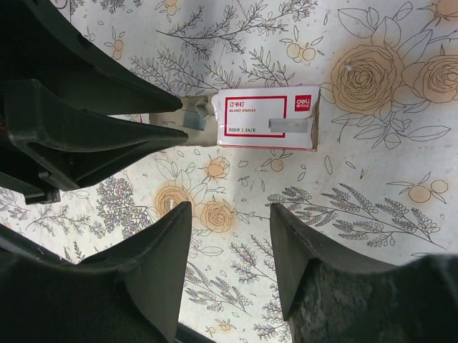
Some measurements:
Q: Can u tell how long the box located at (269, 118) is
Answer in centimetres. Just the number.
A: 6.8
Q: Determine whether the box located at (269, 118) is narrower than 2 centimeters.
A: no
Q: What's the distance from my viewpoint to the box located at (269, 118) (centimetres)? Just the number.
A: 18.3
